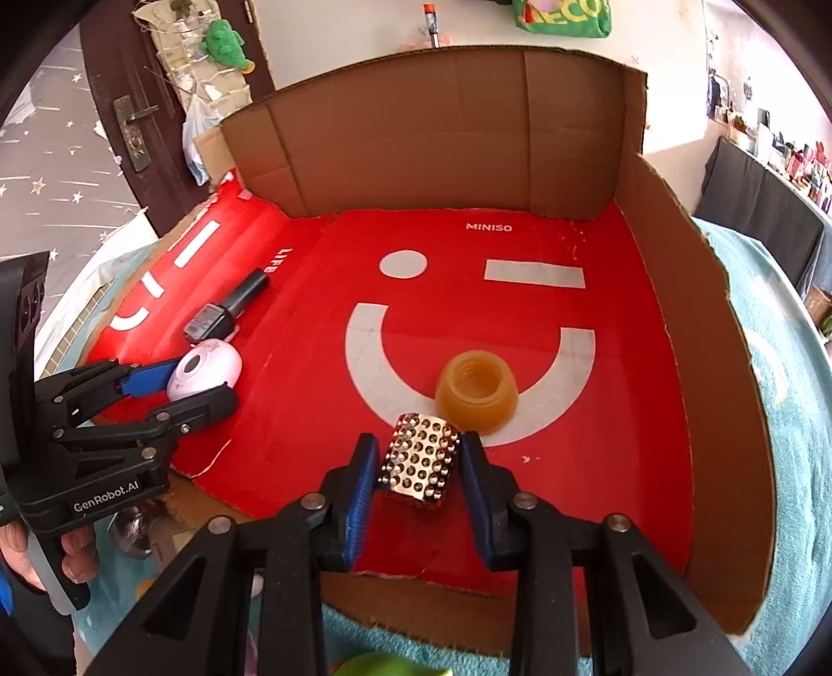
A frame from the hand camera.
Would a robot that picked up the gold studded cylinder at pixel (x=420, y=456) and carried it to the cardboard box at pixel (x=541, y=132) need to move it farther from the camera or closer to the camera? Farther
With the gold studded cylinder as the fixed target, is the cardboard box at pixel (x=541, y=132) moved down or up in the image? Down
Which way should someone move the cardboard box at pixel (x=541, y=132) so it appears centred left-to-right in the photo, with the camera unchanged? Left
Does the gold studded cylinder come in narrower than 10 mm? No
